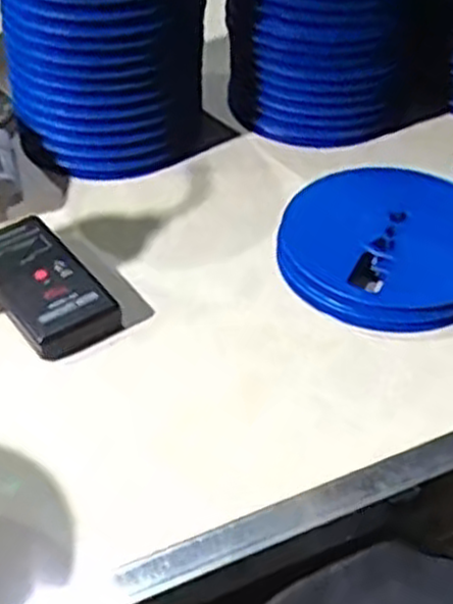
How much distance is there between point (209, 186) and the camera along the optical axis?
28.73 inches

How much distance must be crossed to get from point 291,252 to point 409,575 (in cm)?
26.2

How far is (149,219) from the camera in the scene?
69.1 centimetres

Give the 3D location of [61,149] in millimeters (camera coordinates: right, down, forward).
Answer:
(-150, -137, 752)

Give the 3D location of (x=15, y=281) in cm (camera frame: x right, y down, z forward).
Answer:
(-15.7, -1.5, 60.5)

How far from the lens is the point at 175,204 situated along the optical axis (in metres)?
0.707

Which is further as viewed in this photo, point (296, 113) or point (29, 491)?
point (296, 113)

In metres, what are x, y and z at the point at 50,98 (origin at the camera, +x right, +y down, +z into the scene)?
(-0.153, -0.174, 0.723)

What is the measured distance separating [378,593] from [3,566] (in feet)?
0.763

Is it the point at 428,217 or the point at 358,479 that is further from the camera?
the point at 428,217

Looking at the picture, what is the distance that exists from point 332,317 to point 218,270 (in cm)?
10.1

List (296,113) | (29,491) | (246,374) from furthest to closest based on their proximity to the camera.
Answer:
(296,113), (246,374), (29,491)

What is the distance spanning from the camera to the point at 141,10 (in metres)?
0.661

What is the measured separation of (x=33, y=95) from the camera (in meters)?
0.727

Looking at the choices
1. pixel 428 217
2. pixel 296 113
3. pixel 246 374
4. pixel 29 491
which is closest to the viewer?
pixel 29 491

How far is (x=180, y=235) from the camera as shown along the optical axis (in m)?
0.684

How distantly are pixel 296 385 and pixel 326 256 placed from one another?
0.114 meters

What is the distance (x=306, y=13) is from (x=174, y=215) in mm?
204

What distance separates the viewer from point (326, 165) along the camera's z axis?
0.762 m

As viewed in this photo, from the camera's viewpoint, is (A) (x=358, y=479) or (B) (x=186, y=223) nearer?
(A) (x=358, y=479)

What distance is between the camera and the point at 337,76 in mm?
756

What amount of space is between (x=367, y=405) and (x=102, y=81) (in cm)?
35.9

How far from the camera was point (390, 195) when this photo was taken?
68.4cm
